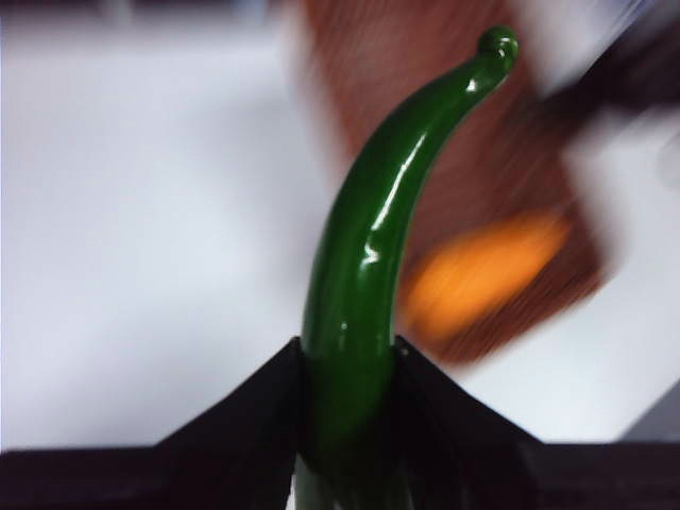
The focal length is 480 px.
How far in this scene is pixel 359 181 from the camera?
4.32 inches

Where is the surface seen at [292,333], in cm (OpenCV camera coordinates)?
(-4.4, 6.2, 38.5)

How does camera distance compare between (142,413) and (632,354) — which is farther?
(632,354)

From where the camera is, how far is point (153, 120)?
0.430 meters

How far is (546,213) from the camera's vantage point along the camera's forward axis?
390 mm

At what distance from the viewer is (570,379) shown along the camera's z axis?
46.6cm

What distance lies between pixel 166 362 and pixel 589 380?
389mm

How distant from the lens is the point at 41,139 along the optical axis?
0.390 m

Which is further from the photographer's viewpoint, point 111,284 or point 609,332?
point 609,332

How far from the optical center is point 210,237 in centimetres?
39.8

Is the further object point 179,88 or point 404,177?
point 179,88

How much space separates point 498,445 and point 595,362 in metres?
0.471

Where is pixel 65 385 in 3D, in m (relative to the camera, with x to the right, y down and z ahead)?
(-0.185, 0.084, 0.317)

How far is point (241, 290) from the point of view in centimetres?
38.6

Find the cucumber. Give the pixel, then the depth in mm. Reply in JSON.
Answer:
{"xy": [367, 266], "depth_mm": 104}

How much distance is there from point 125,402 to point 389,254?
28.7cm

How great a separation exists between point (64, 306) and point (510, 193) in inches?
13.60

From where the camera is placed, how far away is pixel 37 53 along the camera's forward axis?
1.378ft
